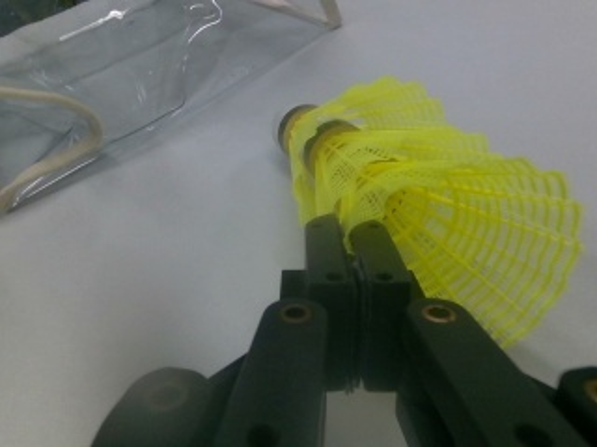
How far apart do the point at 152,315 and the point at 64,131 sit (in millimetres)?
152

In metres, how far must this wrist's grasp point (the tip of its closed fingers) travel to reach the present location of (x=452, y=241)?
0.051

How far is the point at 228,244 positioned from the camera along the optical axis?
0.572ft

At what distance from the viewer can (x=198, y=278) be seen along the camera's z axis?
6.51 inches

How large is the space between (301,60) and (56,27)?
0.889 feet

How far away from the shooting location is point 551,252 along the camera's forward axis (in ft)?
0.424

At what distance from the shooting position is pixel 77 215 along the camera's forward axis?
203mm

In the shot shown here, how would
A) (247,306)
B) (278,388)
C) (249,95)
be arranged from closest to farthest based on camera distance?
1. (278,388)
2. (247,306)
3. (249,95)

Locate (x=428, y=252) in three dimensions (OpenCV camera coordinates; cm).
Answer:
(4.6, 1.0, 14.2)

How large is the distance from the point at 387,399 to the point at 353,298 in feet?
0.208

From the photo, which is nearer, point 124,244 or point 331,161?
point 331,161

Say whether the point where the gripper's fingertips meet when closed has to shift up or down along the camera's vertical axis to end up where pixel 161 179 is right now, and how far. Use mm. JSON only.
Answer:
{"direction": "up", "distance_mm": 29}

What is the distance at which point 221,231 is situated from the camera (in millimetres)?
180

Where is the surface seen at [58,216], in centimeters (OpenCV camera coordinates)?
(-12.0, -0.3, 20.4)

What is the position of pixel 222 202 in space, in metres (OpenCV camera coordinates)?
(-0.035, -0.010, 0.192)

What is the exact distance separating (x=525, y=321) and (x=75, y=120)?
0.254m

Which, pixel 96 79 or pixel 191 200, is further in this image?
pixel 96 79

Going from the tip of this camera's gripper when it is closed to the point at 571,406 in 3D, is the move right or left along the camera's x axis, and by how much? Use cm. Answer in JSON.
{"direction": "right", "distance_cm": 2.5}

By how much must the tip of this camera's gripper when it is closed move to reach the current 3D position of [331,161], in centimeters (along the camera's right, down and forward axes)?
(-0.1, -2.6, 1.4)

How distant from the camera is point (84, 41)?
0.346m

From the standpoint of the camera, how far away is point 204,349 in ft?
0.476

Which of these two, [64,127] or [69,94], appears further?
[69,94]

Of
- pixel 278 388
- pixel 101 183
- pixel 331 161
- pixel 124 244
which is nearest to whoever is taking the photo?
pixel 278 388

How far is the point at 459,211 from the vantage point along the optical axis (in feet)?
0.453

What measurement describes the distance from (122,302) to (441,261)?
124 mm

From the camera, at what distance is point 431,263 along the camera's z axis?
0.457 ft

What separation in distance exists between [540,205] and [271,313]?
11.4cm
